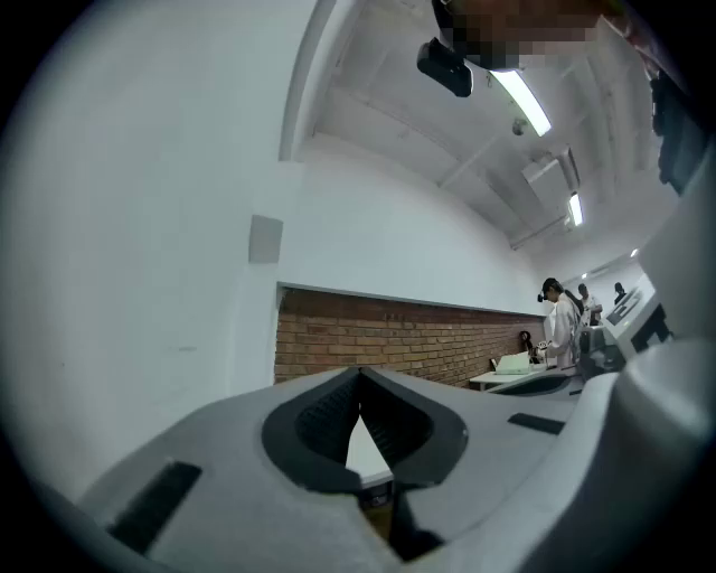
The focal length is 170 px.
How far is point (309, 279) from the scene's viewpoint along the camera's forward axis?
891 millimetres

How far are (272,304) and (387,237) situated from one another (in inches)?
36.00

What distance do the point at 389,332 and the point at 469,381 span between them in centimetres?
100.4

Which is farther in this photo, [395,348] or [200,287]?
[395,348]

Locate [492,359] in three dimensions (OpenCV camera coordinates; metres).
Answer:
(1.530, 0.844, 1.518)

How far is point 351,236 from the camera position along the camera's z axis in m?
1.102

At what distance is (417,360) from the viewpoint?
115.0 centimetres

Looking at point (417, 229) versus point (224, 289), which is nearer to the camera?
point (224, 289)

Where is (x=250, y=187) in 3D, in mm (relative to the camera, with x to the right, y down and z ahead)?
(-439, -401, 568)

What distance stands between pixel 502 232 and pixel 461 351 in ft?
10.100

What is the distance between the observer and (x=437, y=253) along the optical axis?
1.439 m

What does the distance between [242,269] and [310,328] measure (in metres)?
0.492

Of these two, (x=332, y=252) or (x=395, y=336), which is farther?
(x=395, y=336)

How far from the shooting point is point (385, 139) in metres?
1.588

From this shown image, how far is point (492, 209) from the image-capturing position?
7.809 feet

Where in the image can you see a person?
(559,325)

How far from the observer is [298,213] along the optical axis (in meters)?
0.996

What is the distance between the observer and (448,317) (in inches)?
56.32
